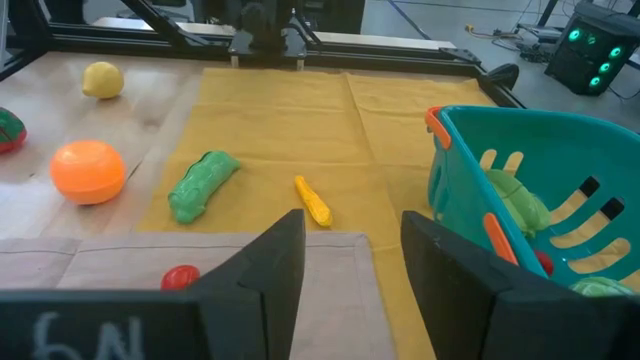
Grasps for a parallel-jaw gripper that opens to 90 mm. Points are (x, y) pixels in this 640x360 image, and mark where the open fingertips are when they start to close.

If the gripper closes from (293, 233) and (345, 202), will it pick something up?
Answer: Yes

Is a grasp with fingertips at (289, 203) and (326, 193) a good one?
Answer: Yes

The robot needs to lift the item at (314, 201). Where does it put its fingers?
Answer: [[293, 206], [327, 197]]

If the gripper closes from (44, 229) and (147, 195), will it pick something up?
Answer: No

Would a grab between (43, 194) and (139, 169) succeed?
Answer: Yes

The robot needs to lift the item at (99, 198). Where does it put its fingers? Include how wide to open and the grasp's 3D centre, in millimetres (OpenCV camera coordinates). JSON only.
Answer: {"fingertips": [[43, 198], [138, 164]], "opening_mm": 74, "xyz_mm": [-196, 2, 282]}

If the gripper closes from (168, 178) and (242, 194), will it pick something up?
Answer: Yes

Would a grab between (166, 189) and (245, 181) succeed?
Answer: Yes

